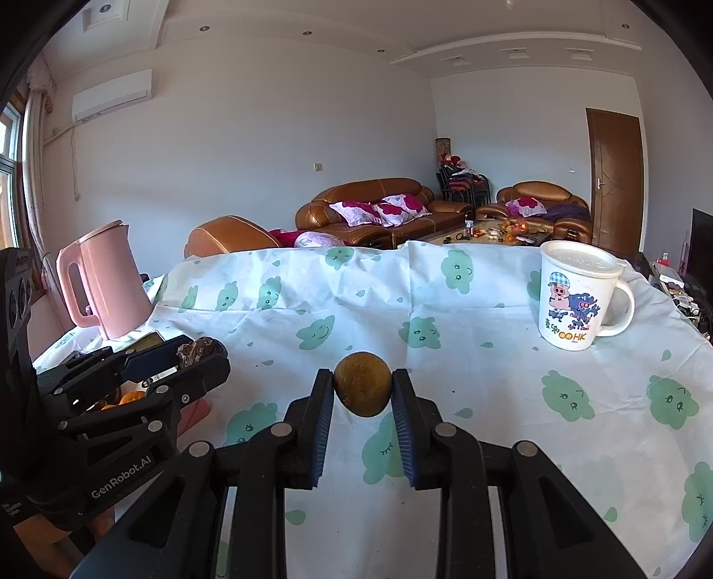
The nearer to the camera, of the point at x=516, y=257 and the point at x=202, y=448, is the point at x=202, y=448.
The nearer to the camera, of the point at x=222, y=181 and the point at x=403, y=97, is the point at x=222, y=181.
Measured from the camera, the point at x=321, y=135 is 2.67 m away.
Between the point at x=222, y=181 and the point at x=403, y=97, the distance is 3.04 m.
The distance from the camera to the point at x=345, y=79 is 2.57 m.
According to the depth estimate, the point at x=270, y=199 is 2.52 m from the camera.
